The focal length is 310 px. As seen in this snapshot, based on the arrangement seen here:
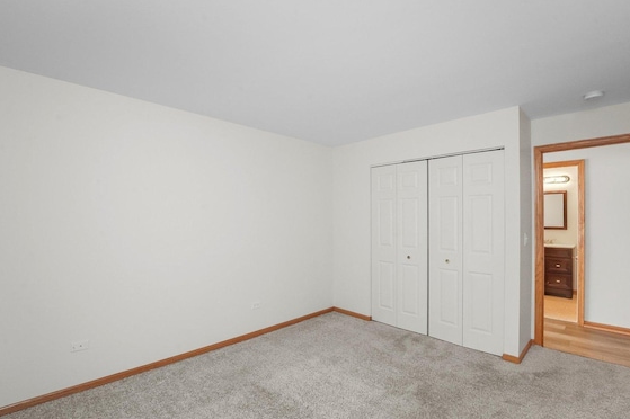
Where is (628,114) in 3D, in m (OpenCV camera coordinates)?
(2.95, -0.89, 3.00)

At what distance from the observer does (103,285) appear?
8.89ft

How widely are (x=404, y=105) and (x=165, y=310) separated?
3097mm

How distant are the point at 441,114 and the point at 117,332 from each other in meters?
3.81

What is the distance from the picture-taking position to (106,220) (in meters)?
2.75

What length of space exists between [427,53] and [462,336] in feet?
9.61

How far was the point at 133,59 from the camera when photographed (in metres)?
2.20

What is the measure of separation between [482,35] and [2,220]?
11.5ft

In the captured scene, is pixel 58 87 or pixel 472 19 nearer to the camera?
pixel 472 19

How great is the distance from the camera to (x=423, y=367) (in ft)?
9.66

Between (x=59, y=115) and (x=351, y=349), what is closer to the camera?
(x=59, y=115)

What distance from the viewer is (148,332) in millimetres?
2957

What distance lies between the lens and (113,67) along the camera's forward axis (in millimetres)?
2311

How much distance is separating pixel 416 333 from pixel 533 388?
139cm

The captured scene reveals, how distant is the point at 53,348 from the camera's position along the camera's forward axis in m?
2.44

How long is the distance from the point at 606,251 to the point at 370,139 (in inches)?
132

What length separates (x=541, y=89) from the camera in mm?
2695

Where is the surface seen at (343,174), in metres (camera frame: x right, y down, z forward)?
(0.42, -0.53, 4.78)

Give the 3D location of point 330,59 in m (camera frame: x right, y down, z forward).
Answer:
(0.11, -1.04, 2.21)

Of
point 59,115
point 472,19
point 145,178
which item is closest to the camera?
point 472,19

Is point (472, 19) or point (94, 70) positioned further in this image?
point (94, 70)

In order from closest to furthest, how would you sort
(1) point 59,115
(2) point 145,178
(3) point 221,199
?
(1) point 59,115 < (2) point 145,178 < (3) point 221,199

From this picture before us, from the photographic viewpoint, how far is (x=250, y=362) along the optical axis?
3102mm
